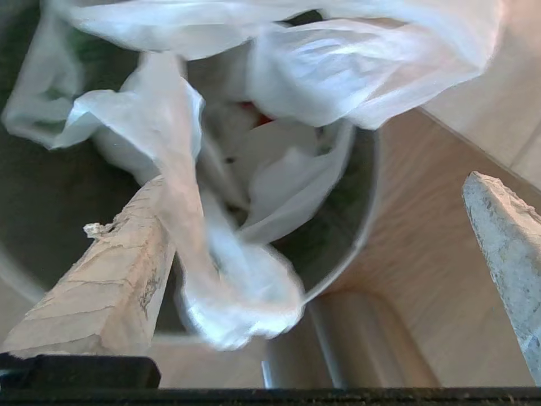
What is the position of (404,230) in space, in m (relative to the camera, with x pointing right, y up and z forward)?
(0.217, -0.044, 0.568)

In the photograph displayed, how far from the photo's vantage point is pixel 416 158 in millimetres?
535

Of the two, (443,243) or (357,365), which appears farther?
(443,243)

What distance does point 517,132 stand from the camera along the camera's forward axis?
0.542 meters

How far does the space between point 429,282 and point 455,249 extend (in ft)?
0.236

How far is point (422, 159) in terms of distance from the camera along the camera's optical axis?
1.761 feet

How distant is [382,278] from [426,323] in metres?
0.141

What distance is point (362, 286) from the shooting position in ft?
1.931

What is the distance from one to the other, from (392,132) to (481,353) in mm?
485

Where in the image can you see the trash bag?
(296, 84)

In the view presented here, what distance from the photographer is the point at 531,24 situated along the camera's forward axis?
49.1cm

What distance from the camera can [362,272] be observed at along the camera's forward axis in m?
0.578

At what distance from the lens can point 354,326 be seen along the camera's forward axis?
20.18 inches

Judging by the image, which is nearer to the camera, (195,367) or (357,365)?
(357,365)

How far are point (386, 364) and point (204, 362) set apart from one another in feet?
0.953

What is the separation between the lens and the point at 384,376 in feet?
1.404

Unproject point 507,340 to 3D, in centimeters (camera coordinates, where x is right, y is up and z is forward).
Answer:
(46.8, -27.1, 67.5)
